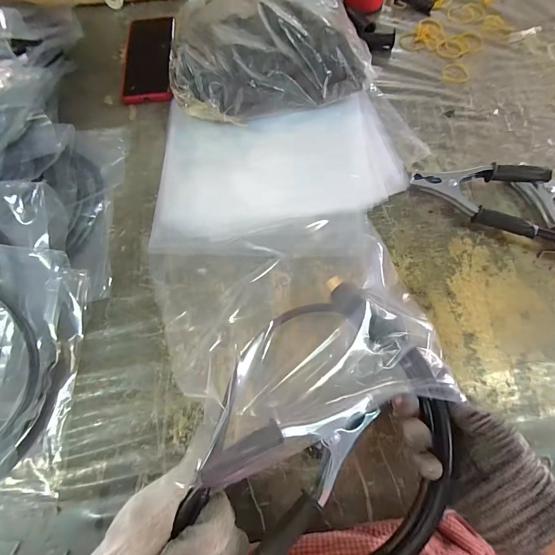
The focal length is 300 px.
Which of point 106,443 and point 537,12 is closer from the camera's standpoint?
point 106,443

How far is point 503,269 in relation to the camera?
0.343 metres

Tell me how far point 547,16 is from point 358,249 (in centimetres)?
53.1

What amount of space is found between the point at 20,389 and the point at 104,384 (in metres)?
0.076

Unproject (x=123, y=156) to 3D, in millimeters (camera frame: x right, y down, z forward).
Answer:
(-209, -164, 409)

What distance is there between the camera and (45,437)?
0.296 meters

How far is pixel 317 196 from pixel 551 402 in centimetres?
32.9

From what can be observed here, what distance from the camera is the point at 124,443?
0.297 meters

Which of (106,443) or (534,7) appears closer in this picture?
(106,443)

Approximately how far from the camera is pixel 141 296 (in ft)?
1.147

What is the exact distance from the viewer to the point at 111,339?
33.1 centimetres

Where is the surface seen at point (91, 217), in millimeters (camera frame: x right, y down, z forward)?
(-234, -76, 378)

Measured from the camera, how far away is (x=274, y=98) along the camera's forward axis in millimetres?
401

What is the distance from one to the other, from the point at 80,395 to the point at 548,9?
0.865 m

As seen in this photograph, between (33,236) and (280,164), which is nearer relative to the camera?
(33,236)

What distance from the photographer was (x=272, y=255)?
1.173ft

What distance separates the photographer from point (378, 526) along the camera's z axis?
0.877ft

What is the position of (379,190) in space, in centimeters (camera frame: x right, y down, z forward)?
(12.7, -10.9, 37.5)

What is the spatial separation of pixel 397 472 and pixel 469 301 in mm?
193

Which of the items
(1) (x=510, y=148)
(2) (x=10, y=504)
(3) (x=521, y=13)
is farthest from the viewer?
(3) (x=521, y=13)

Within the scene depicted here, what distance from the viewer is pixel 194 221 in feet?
1.227

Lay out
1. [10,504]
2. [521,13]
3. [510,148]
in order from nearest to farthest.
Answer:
[10,504], [510,148], [521,13]

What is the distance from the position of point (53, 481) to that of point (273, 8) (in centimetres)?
58.8
